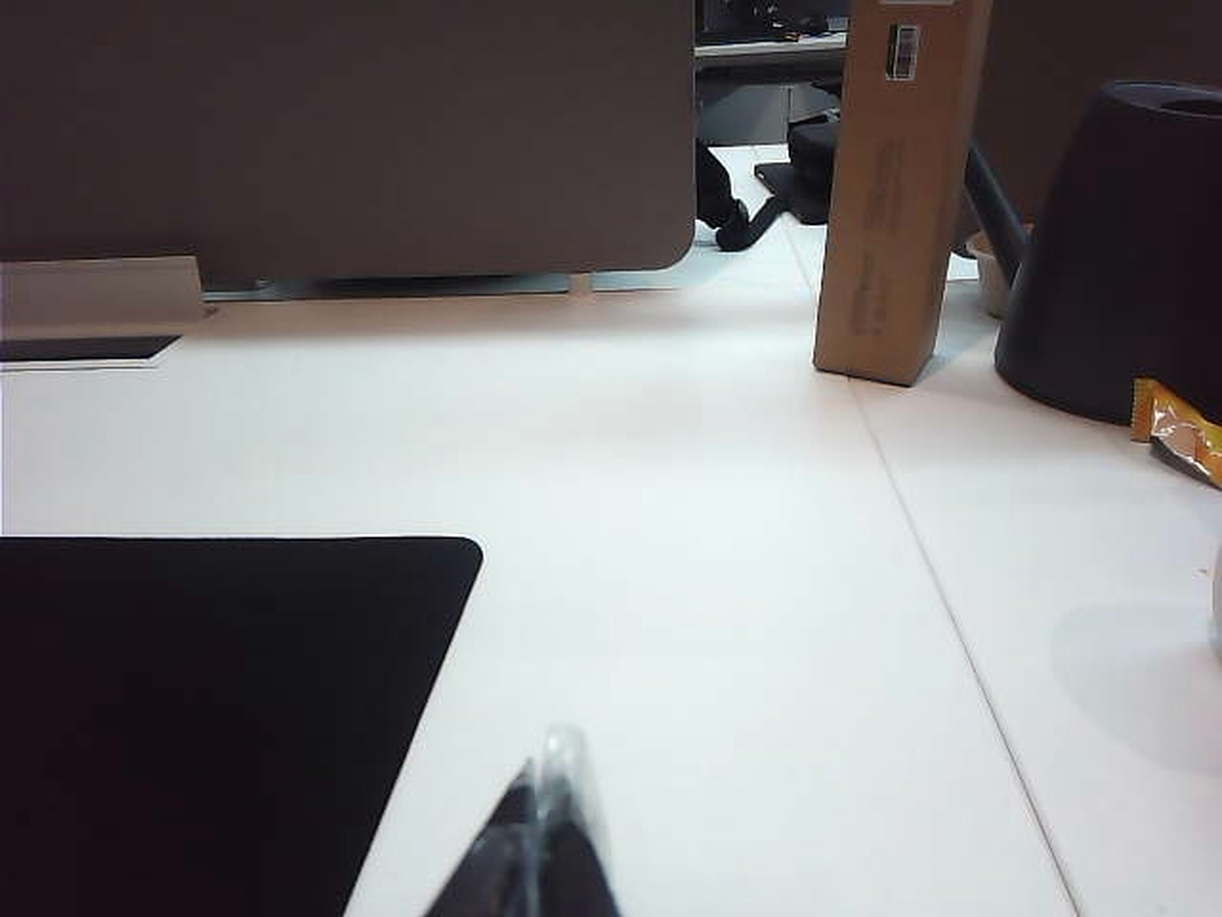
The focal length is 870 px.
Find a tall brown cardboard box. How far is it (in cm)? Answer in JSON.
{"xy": [913, 62], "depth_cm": 48.0}
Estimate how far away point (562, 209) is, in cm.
72.0
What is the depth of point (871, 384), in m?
0.569
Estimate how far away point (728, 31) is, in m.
3.398
